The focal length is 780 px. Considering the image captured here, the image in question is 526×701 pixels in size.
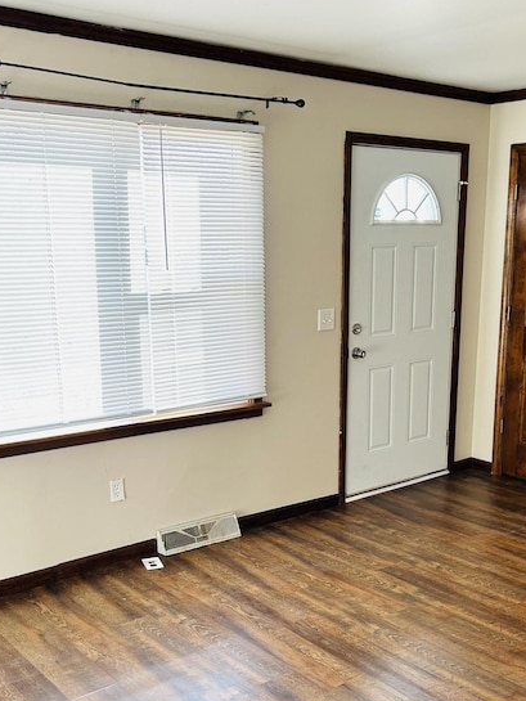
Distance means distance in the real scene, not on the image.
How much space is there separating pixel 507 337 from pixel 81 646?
11.2ft

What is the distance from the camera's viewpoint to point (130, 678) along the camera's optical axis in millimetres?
2884

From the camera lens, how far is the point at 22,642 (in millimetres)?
3150

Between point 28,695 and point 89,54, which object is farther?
point 89,54

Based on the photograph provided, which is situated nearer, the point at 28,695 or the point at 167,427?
the point at 28,695

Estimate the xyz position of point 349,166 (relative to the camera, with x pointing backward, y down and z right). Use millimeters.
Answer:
(-4512, -1036, 493)

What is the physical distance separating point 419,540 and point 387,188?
6.86 ft

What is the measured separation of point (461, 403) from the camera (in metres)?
5.36

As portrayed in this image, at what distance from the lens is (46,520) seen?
367 centimetres

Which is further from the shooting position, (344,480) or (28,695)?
(344,480)

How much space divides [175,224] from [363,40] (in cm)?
122

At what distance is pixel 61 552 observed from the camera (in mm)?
3725

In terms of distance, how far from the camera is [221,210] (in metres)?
4.01

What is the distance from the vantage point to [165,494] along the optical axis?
13.3 feet

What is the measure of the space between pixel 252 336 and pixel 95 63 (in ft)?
4.86

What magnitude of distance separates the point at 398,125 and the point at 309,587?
9.02ft

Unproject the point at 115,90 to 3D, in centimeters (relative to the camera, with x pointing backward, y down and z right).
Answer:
(-369, -116, -66)

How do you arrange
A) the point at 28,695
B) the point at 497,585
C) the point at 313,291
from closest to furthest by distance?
the point at 28,695 < the point at 497,585 < the point at 313,291

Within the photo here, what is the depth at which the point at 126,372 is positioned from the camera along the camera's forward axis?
3.80 meters

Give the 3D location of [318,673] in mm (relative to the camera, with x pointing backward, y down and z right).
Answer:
(-2870, 1228, 209)

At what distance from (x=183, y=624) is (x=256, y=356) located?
4.92ft

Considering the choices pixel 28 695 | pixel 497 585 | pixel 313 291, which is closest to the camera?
pixel 28 695

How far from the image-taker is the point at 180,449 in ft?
13.3
